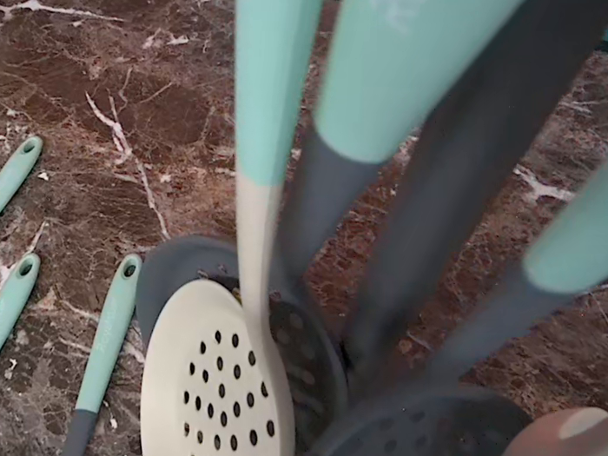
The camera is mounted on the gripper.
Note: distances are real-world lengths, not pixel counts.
The spot at column 459, row 168 lies at a distance from the spot at column 155, row 281 of about 0.165 m.
The estimated depth of the spot at column 459, row 168 from the camera is 0.130 m.
In the depth comparison of the spot at column 220, row 187 and the spot at column 373, row 67, the closer one is the spot at column 373, row 67.
Out of the spot at column 74, row 178 and the spot at column 155, row 281, closest to the camera is the spot at column 155, row 281.
The vector from the spot at column 32, row 332 to the spot at column 92, row 133 has a length of 0.162 m.
The 3D distance between the spot at column 74, row 178 and the spot at column 373, row 67 comes to 0.412 m.
In camera coordinates, the spot at column 92, row 133 has a depth of 0.462 m.
The spot at column 32, row 332 lies at roughly 0.385 m from the camera.
